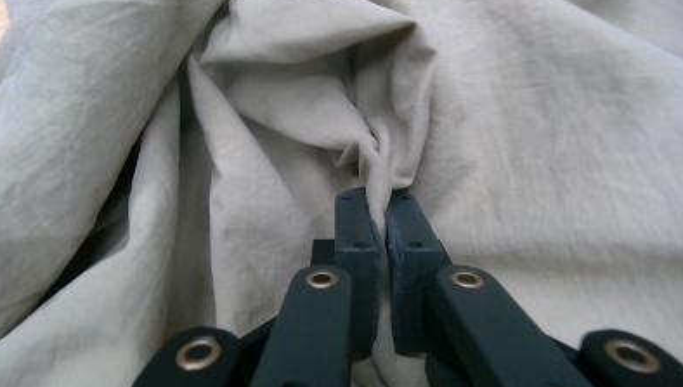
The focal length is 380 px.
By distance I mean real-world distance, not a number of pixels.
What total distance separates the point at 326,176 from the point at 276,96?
0.114 feet

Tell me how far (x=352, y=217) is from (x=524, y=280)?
5.1 cm

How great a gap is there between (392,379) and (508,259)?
4.5 centimetres

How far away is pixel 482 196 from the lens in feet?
0.355

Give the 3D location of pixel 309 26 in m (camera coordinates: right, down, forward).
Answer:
(-0.010, -0.053, 0.119)

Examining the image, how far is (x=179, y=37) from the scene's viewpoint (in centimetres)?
12.3

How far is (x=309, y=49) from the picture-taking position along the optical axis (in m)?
0.121

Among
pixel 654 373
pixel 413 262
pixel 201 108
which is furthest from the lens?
pixel 201 108

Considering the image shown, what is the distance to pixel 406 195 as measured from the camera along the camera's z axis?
10.6cm

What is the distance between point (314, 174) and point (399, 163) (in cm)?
2.9

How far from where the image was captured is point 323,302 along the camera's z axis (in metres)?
0.065

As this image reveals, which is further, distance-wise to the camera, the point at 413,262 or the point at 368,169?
the point at 368,169

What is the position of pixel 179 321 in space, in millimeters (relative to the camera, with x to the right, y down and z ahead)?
(-46, 36, 104)

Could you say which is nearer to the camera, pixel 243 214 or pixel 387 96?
pixel 243 214

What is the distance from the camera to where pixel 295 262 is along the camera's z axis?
0.098 metres

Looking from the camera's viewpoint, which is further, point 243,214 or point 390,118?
point 390,118

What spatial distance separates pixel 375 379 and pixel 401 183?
0.168 feet

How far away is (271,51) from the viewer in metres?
0.121

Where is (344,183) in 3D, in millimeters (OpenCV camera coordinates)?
(1, -3, 120)

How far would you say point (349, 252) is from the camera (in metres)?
0.078

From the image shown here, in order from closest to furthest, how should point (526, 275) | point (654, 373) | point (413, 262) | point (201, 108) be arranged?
point (654, 373)
point (413, 262)
point (526, 275)
point (201, 108)

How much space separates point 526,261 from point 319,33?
0.295ft

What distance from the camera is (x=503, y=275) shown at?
0.101 m
